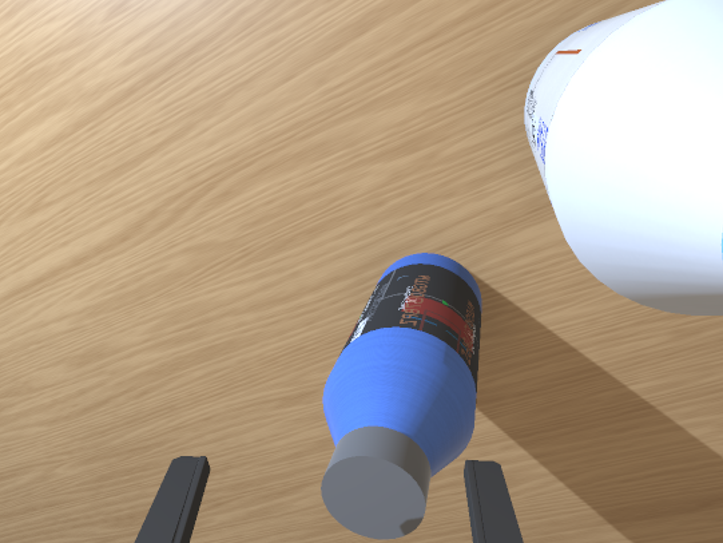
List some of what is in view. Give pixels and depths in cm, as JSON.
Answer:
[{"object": "bottle", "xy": [402, 395], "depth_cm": 16.3}]

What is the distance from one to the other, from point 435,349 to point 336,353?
0.121 m

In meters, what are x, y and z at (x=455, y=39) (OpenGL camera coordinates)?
(0.039, 0.095, -0.221)

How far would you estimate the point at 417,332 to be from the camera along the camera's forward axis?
0.605 ft

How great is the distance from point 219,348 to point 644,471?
0.782ft

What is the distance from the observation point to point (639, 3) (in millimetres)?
202

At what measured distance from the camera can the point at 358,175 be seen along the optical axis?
252 mm

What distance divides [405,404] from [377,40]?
15.4 cm

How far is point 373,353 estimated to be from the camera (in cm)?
17.5

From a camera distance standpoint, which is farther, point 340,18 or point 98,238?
point 98,238

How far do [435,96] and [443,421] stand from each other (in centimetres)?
13.9

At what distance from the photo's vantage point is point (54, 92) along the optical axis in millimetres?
272

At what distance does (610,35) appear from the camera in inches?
4.52

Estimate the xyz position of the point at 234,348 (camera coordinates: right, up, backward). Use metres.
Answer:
(-0.073, -0.044, -0.306)

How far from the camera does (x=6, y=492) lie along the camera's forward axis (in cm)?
40.6

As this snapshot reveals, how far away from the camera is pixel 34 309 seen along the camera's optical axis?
33.0 centimetres
